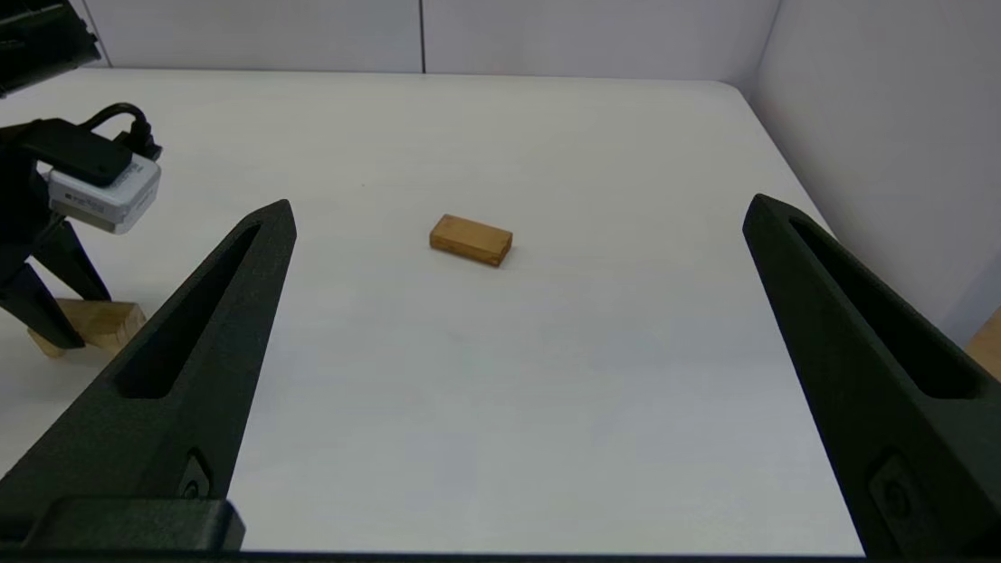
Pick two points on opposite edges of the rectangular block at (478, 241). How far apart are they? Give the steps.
Real size ≈ 6.0 cm
Edges: (433, 228), (507, 250)
Size in the image = √((507 − 433)² + (250 − 228)²) = 77 px
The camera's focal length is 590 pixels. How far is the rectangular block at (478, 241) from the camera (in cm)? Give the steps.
Distance = focal length × real size / size in the image = 590 × 6.0 / 77 = 46.0 cm
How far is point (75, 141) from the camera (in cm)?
30.0
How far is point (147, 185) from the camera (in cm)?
31.2
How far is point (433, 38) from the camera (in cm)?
68.0
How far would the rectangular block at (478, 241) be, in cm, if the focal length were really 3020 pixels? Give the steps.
Distance = focal length × real size / size in the image = 3020 × 6.0 / 77 = 235.3 cm
